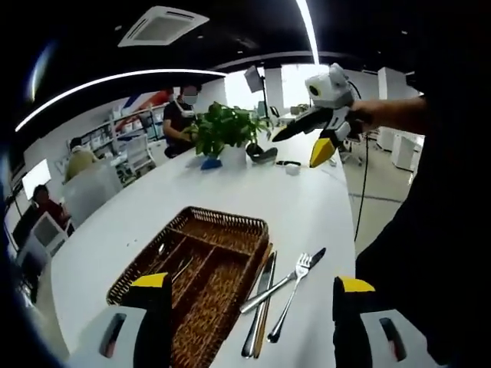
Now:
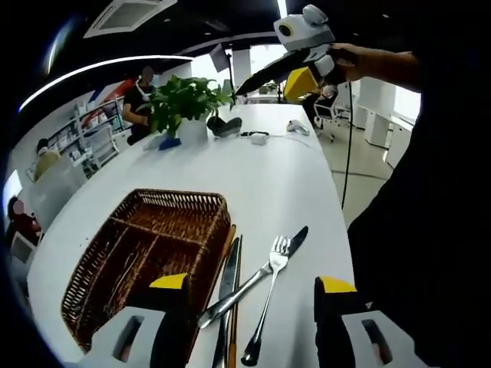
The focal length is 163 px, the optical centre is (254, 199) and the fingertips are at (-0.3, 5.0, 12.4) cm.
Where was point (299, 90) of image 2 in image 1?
[322, 158]
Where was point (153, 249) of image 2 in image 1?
[210, 256]
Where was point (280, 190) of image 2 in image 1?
[308, 218]
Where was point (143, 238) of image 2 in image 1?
[195, 246]
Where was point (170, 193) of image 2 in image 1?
[222, 214]
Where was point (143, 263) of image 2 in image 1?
[202, 266]
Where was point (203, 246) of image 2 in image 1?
[252, 256]
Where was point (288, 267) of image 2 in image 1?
[309, 275]
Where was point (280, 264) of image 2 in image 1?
[303, 273]
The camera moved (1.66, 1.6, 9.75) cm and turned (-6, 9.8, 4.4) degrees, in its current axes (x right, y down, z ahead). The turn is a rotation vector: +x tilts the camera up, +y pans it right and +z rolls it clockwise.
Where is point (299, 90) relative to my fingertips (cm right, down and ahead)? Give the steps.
In image 1: (322, 158)
Lens distortion: too large to triangulate
Depth ≈ 13.1 cm
Right of the camera ≈ 4.4 cm
Down from the camera ≈ -10.9 cm
Offset = (right, down, depth) - fingertips = (4.4, -10.9, 13.1) - (-0.3, 5.0, 12.4) = (4.7, -15.9, 0.7) cm
Would the fingertips close on that exact spot? no
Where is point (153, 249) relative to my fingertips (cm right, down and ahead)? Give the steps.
In image 1: (210, 256)
Lens distortion: too large to triangulate
Depth ≈ 19.5 cm
Right of the camera ≈ -14.9 cm
Down from the camera ≈ 7.2 cm
Offset = (right, down, depth) - fingertips = (-14.9, 7.2, 19.5) - (-0.3, 5.0, 12.4) = (-14.6, 2.2, 7.1) cm
Would the fingertips close on that exact spot? no
